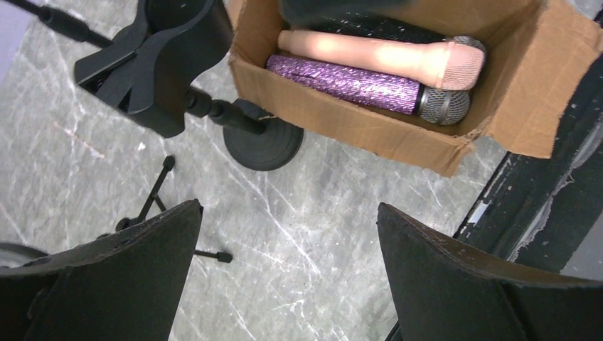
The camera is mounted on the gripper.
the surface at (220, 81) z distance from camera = 0.429 m.
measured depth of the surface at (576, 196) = 0.355 m.
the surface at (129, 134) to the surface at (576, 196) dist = 0.591 m.
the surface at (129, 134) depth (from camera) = 0.454 m.
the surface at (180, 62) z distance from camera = 0.174 m.
